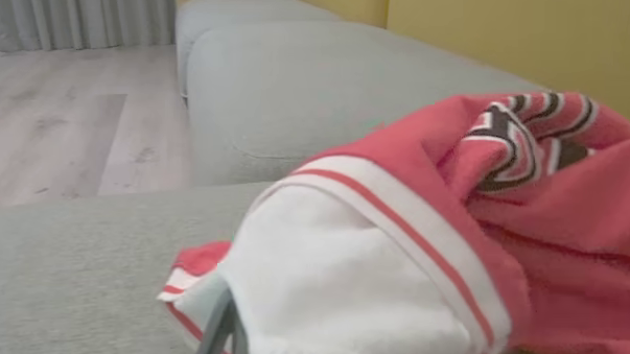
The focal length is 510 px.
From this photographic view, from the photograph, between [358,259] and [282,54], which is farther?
[282,54]

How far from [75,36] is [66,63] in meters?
0.588

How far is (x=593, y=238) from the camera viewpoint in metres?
0.201

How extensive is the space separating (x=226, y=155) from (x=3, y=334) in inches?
17.08

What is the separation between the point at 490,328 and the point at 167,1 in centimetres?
363.2

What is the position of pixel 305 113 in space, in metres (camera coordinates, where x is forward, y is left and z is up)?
(0.671, 0.014, 0.079)

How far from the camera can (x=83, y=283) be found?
0.254m

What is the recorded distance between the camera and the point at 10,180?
1.329 metres

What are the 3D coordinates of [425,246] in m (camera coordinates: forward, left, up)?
(0.137, -0.029, -0.019)

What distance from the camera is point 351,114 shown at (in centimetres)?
66.8

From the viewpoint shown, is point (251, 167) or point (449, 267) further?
point (251, 167)

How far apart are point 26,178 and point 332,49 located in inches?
36.10

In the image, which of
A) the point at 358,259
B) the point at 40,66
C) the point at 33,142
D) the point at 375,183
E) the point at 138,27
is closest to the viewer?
the point at 358,259

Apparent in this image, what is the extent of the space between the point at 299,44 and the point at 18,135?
3.775 ft

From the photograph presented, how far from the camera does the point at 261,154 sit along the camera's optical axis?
60.2cm

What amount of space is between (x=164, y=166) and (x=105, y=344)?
129.3 cm

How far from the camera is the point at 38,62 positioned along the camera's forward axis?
9.579 feet

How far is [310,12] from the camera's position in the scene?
1.879 metres

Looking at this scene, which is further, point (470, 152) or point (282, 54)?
point (282, 54)

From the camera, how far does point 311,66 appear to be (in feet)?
2.936

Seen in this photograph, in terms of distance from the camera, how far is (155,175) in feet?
4.562

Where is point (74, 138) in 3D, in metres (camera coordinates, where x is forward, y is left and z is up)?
(1.660, 0.803, 0.135)

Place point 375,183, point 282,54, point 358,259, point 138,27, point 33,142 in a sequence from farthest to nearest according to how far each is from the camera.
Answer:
point 138,27
point 33,142
point 282,54
point 375,183
point 358,259
